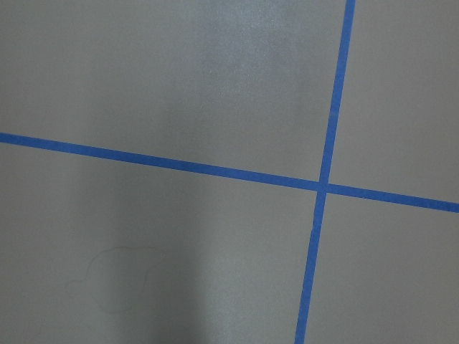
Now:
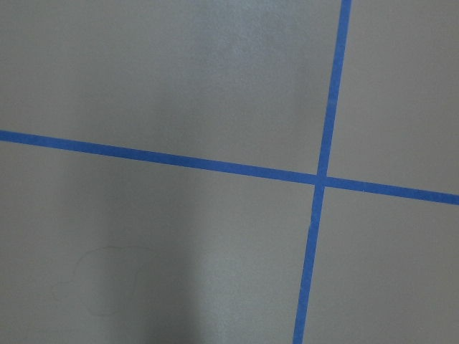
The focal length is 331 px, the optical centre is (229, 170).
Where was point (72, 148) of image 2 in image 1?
[89, 153]
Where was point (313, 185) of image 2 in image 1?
[315, 192]
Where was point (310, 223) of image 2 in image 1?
[312, 227]
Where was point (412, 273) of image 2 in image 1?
[409, 277]
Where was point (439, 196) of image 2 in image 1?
[435, 203]
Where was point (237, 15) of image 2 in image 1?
[245, 32]
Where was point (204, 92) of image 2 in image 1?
[213, 103]
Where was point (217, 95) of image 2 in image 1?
[226, 106]
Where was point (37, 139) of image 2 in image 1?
[57, 144]
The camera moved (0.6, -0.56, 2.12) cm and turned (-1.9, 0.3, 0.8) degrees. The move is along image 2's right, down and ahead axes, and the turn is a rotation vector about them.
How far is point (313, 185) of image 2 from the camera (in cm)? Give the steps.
Match in image 1: (315, 192)
Lens distortion: small
Without the rotation = (315, 192) rotated by (1.9, -0.3, -0.8) degrees = (313, 180)
Shift in y = 180 - 185 = -5 px, too small to triangulate
Depth ≈ 33.7 cm
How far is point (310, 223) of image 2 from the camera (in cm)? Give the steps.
Match in image 1: (312, 227)
Lens distortion: small
Without the rotation = (312, 227) rotated by (1.9, -0.3, -0.8) degrees = (310, 215)
Shift in y = 215 - 223 = -8 px, too small to triangulate
Depth ≈ 33.7 cm
